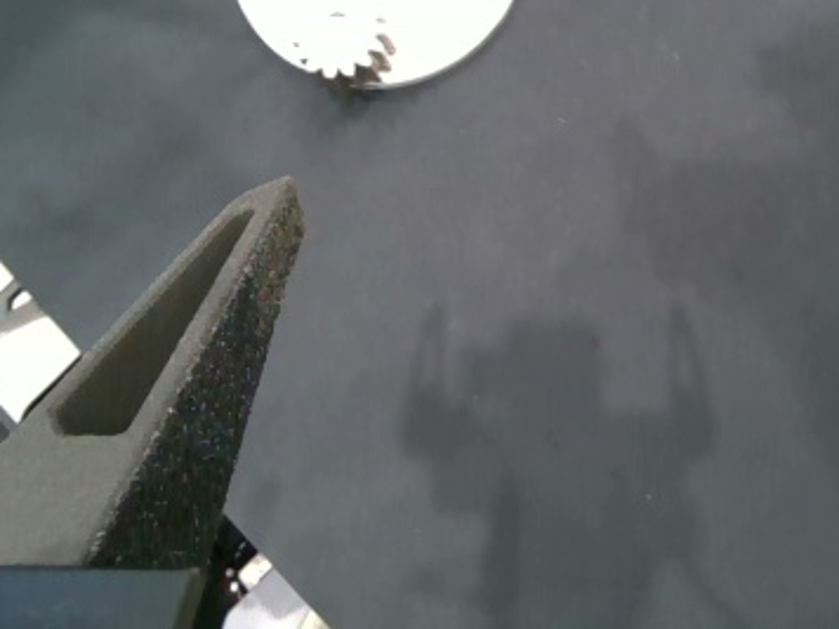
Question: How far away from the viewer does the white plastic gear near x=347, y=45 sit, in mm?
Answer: 320

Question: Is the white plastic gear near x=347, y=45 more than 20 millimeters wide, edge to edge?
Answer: Yes.

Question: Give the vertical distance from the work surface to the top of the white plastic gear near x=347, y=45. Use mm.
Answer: 33

